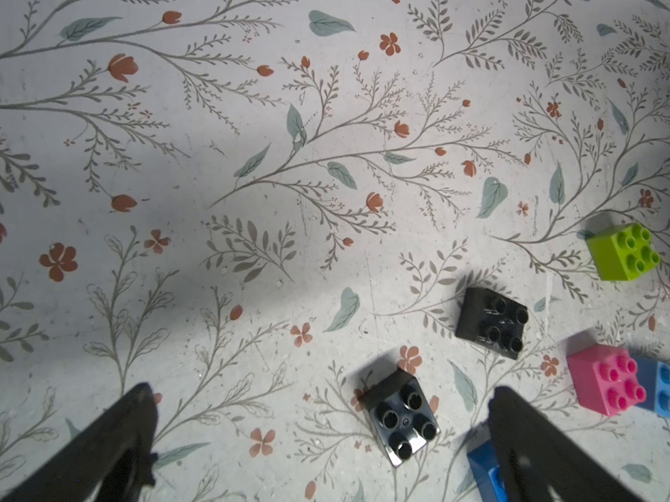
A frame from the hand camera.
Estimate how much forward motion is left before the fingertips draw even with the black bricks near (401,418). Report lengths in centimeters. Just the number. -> 4.6
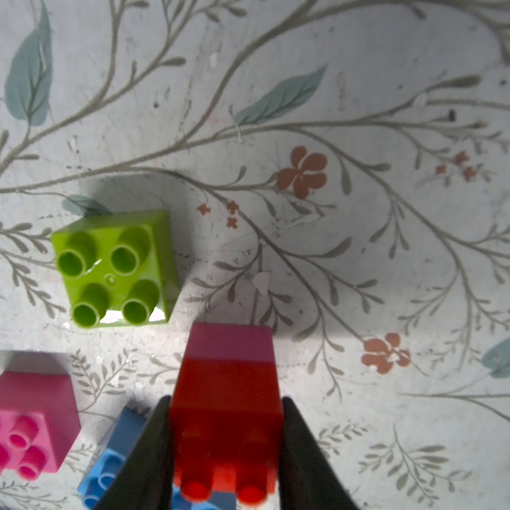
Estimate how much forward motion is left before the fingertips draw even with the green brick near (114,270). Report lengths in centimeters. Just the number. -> 0.9
